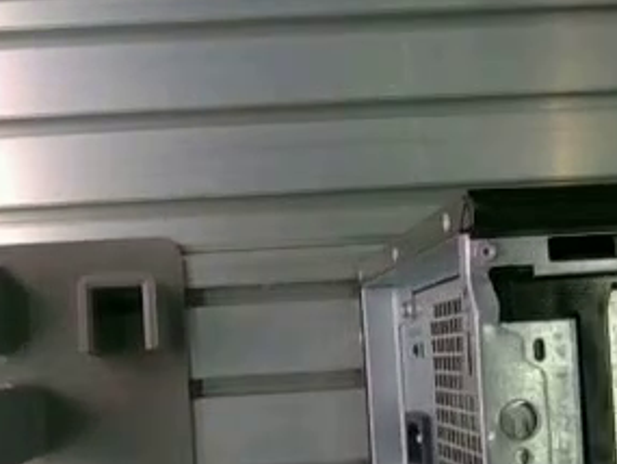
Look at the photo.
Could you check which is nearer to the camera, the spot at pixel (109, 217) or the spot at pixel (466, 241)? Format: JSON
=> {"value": "spot at pixel (466, 241)"}
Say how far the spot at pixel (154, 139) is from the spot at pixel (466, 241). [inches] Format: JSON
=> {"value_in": 7.8}
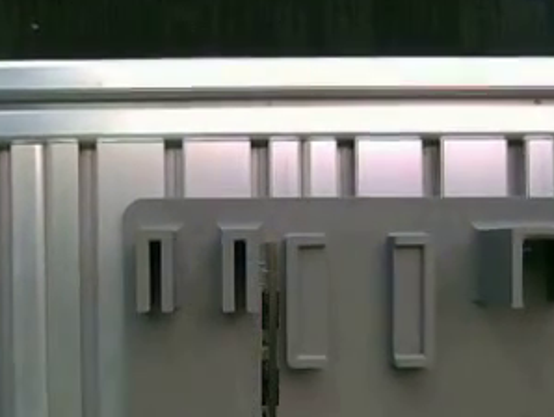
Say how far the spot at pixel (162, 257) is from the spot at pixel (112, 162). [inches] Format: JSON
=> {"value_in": 2.3}
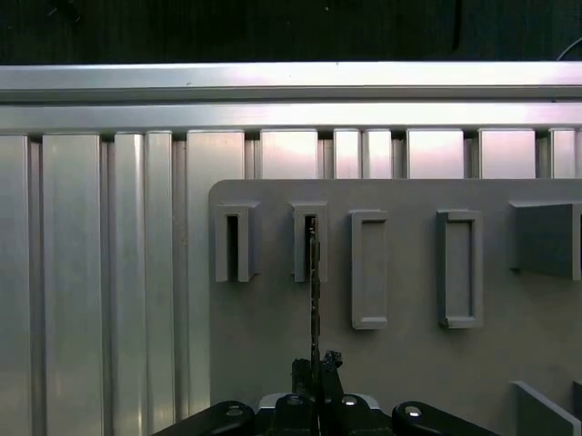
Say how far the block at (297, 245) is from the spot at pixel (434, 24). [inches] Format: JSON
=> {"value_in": 43.8}
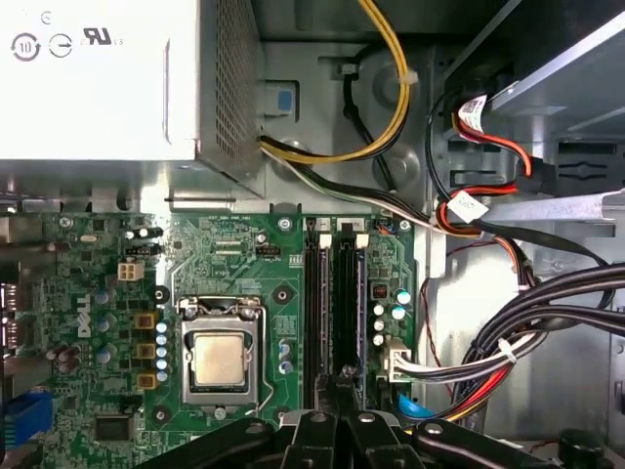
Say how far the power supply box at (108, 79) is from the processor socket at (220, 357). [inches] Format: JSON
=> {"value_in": 7.0}
